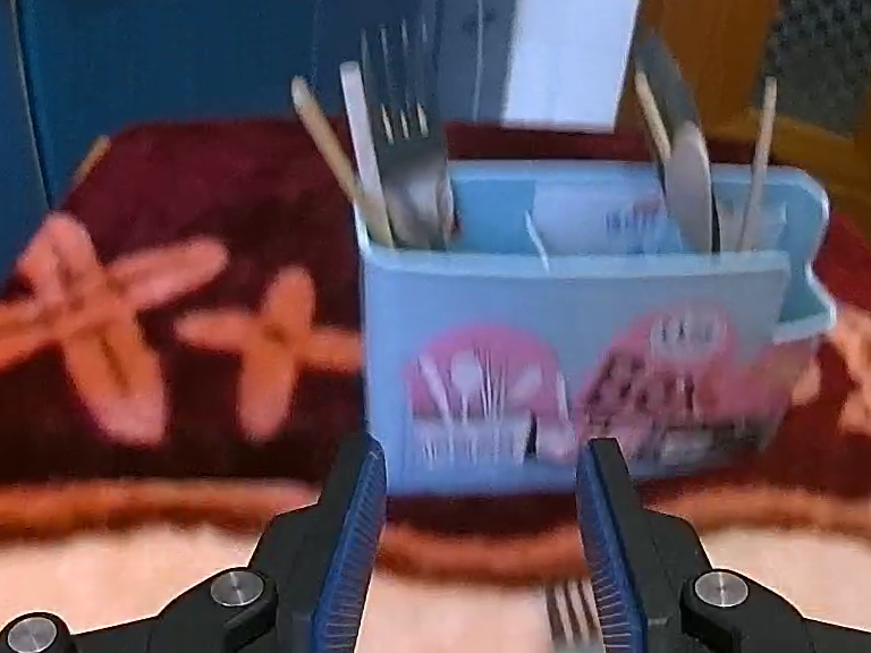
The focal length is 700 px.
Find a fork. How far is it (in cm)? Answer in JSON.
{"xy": [404, 119], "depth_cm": 23.7}
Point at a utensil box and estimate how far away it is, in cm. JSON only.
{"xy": [568, 319], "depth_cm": 22.5}
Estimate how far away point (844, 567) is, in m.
0.246
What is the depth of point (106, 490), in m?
0.237
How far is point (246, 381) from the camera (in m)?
0.296
